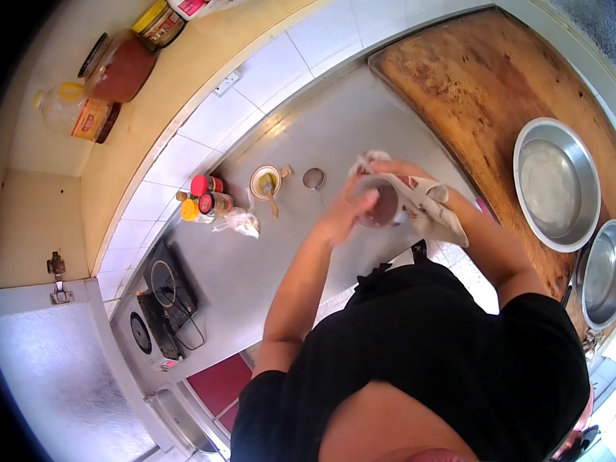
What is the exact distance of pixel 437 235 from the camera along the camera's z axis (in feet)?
1.17

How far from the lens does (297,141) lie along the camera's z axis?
730 millimetres

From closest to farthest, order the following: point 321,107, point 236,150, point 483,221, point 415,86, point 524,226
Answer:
1. point 483,221
2. point 524,226
3. point 415,86
4. point 321,107
5. point 236,150

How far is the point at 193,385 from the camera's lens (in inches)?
40.60

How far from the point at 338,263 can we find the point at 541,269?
2.120 ft

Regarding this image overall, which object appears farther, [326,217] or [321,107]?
[321,107]

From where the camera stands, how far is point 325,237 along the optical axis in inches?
14.38

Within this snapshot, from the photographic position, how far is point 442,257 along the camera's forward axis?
1.25 metres

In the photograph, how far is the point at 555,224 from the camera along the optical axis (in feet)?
1.21

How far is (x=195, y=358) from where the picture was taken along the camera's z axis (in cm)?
89.6

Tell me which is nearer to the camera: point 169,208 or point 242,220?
point 242,220

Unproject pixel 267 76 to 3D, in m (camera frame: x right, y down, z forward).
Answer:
(-0.130, -0.440, 0.566)

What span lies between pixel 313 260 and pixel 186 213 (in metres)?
0.56

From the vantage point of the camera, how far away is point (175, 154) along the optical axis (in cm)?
75.7

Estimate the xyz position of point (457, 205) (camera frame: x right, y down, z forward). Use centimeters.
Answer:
(23.2, -4.2, 31.4)

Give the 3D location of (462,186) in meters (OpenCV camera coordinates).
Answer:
(0.432, -0.131, 0.558)

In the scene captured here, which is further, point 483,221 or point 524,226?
point 524,226

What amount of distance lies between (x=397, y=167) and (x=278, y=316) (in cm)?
31.4

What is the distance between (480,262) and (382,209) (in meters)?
0.20

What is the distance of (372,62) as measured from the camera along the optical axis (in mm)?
616

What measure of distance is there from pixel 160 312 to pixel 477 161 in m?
1.42

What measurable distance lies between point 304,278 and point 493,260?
309mm

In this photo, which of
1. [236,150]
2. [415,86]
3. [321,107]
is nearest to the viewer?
[415,86]
